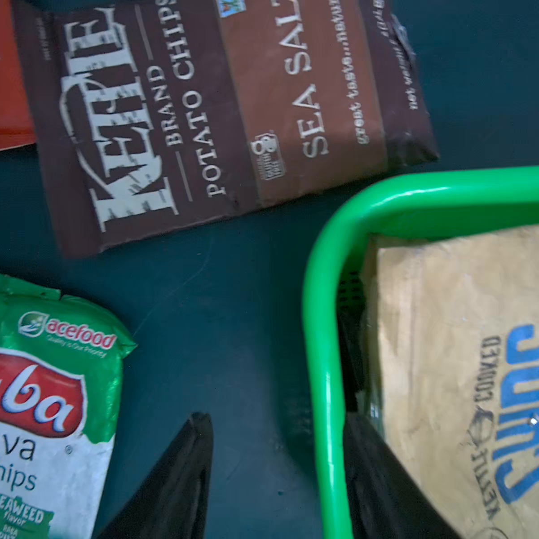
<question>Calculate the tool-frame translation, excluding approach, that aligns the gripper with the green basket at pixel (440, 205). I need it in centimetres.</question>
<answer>9.1cm to the right / 3.8cm up.</answer>
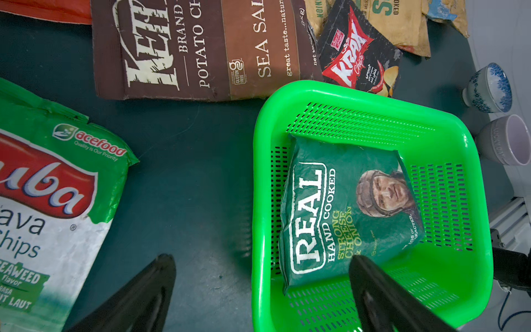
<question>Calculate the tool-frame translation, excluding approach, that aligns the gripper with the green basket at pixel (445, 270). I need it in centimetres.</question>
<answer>29.2cm to the right / 19.1cm down.</answer>
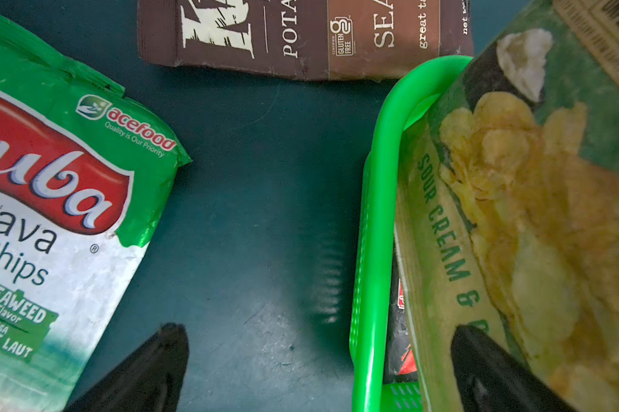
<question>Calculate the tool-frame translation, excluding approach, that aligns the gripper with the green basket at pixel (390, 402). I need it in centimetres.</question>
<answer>5.3cm to the right / 14.8cm down.</answer>
